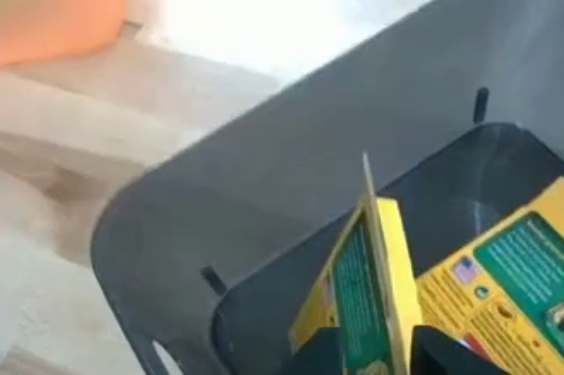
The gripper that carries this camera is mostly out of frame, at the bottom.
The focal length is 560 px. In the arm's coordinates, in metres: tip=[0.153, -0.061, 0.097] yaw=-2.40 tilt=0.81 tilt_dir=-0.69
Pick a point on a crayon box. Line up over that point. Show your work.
Crayon box: at (372, 355)
Going straight down, the gripper lands at: (388, 360)
Offset right in the picture ≈ -0.004 m
Offset up in the picture ≈ 0.004 m
Picture right, in the arm's axes = (cos(yaw), sin(yaw)) = (cos(-2.40), sin(-2.40)) = (-0.737, -0.675)
Picture up, in the arm's axes = (-sin(yaw), cos(yaw)) = (0.675, -0.737)
Move = offset right × picture right + offset up × picture up = -0.004 × (-0.737, -0.675) + 0.004 × (0.675, -0.737) = (0.006, 0.000) m
Target = tip + move = (0.153, -0.061) + (0.006, 0.000) = (0.159, -0.061) m
Distance to move = √(0.006² + 0.000²) = 0.006 m
Lined up to begin with (within 0.02 m)? 0.006 < 0.02, so yes
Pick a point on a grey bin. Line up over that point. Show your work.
Grey bin: at (285, 238)
Going straight down, the gripper lands at: (388, 360)
Offset right in the picture ≈ -0.047 m
Offset up in the picture ≈ 0.082 m
Picture right, in the arm's axes = (cos(yaw), sin(yaw)) = (cos(-2.40), sin(-2.40)) = (-0.737, -0.675)
Picture up, in the arm's axes = (-sin(yaw), cos(yaw)) = (0.675, -0.737)
Move = offset right × picture right + offset up × picture up = -0.047 × (-0.737, -0.675) + 0.082 × (0.675, -0.737) = (0.090, -0.029) m
Target = tip + move = (0.153, -0.061) + (0.090, -0.029) = (0.243, -0.090) m
Distance to move = √(0.090² + (-0.029)²) = 0.095 m
Lined up to begin with (within 0.02 m)? 0.095 ≥ 0.02, so no
